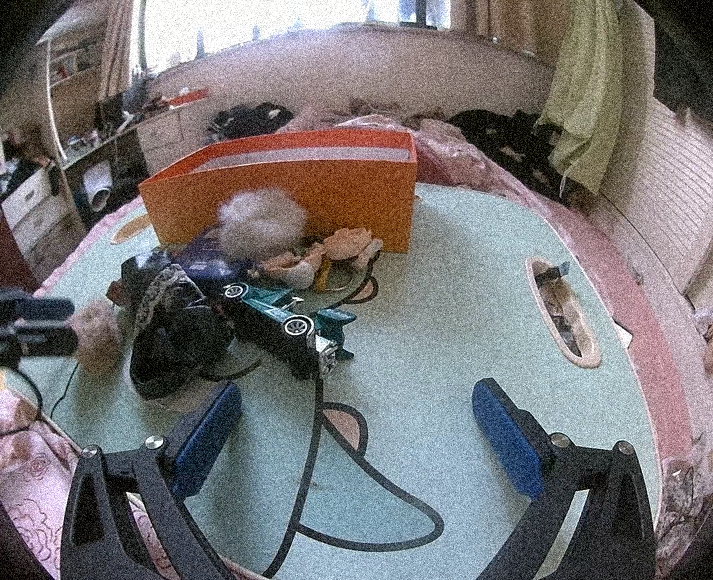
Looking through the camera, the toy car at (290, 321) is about 11.0 cm away.
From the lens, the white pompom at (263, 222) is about 14.7 cm away.
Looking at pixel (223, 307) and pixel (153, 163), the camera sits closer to pixel (223, 307).
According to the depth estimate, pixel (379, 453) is 9.6 cm from the camera.
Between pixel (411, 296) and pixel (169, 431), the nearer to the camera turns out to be pixel (169, 431).
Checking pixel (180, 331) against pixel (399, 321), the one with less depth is pixel (180, 331).
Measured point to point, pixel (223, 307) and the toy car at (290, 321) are 4.0 cm apart.
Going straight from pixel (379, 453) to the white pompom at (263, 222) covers 13.3 cm.
